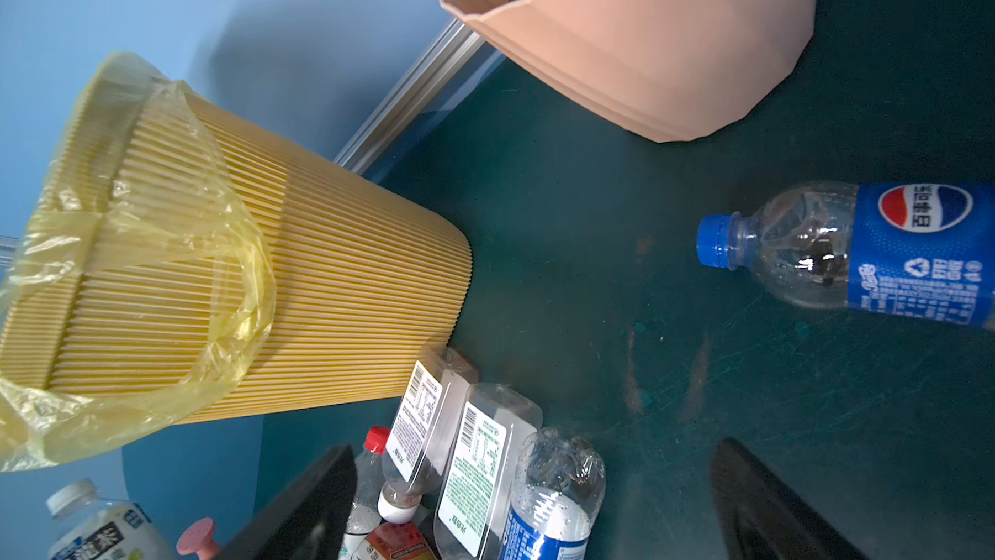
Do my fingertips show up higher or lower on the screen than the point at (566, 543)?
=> higher
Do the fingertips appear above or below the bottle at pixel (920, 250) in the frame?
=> below
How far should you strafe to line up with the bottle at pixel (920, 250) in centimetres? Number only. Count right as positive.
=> 16.1
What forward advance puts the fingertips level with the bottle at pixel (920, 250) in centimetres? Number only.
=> 6.8
